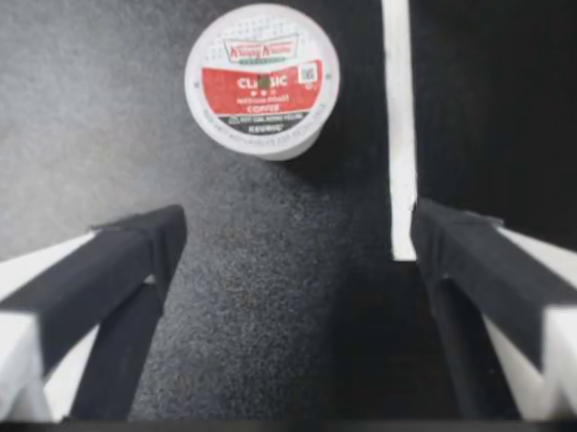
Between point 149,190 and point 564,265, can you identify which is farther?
point 149,190

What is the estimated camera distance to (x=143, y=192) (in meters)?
0.242

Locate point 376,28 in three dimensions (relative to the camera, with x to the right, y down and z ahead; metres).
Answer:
(0.033, -0.071, 0.242)

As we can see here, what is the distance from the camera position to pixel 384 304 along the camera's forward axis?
0.229 meters

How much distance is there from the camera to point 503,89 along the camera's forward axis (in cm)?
23.5

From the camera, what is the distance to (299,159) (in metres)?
0.238

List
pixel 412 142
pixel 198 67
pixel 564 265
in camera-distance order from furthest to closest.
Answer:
pixel 412 142
pixel 198 67
pixel 564 265

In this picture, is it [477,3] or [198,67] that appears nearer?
[198,67]

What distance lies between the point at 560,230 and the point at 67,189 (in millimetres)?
182

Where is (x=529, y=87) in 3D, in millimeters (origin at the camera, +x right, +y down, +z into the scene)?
(88, -47, 234)

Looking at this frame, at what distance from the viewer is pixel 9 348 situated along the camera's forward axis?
6.3 centimetres

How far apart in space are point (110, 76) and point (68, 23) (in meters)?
0.028

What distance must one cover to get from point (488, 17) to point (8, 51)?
187mm

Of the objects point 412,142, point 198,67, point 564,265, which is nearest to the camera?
point 564,265

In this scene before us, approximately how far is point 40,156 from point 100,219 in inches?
1.37

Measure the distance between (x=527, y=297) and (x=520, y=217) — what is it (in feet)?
0.541

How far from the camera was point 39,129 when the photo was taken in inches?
9.81

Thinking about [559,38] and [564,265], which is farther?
[559,38]

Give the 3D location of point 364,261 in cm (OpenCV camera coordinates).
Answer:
(2.7, 1.6, 23.1)

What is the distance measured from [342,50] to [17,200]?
0.450 ft

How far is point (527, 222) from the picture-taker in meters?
0.228

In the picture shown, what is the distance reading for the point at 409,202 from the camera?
9.16 inches

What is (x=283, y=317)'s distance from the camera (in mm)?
232
